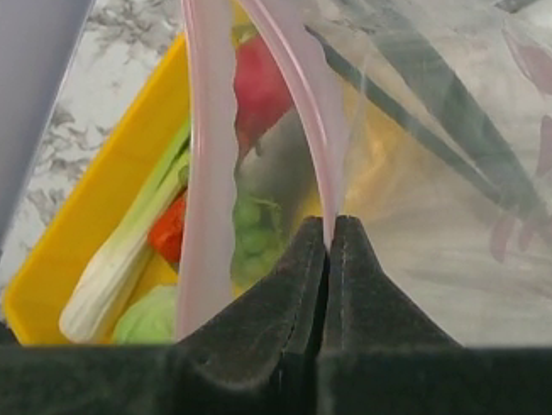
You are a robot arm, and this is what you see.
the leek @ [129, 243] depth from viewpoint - 62.0 centimeters
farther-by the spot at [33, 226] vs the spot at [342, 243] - 63.8 centimeters
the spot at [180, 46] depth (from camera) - 59.5 centimeters
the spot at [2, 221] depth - 83.5 centimeters
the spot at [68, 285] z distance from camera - 66.9 centimeters
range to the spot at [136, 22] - 73.1 centimeters
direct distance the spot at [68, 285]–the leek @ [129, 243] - 9.1 centimeters
